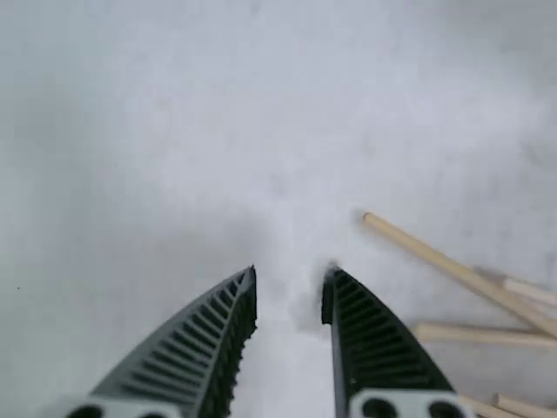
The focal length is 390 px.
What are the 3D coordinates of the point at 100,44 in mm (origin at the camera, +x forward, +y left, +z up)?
(192, 86, 81)

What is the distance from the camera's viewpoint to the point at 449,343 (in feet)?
0.516

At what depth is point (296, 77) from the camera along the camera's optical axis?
0.183 meters

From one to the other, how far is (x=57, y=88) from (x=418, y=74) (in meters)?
0.169

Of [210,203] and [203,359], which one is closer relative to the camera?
[203,359]

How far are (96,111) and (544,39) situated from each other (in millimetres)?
209

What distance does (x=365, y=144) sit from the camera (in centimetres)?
17.5

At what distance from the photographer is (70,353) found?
165 millimetres

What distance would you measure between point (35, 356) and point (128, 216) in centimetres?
7.0

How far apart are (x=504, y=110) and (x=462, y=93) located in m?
0.019

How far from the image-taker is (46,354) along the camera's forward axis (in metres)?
0.166

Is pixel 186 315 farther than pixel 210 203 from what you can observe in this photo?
No

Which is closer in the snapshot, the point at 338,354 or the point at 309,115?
the point at 338,354

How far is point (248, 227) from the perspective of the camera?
0.171 m

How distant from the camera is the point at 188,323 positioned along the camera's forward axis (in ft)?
0.327

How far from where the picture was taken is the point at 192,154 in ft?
0.586

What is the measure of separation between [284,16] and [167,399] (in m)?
0.173

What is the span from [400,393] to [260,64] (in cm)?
15.4

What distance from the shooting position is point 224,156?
0.583 feet

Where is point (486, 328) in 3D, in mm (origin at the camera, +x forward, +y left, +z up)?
(157, -83, -47)

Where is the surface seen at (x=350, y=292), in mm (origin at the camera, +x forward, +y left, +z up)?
(120, -22, -25)
